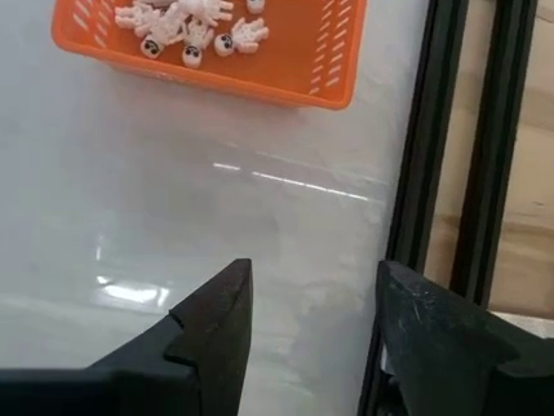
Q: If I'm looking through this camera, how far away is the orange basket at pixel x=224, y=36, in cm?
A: 26 centimeters
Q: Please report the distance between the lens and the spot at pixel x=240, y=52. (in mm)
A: 269 millimeters
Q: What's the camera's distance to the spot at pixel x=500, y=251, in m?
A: 0.31 meters
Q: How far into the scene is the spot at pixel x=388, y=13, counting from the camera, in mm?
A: 294 millimeters
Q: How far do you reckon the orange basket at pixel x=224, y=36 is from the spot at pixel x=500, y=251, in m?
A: 0.25 meters
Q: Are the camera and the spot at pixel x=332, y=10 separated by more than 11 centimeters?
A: Yes
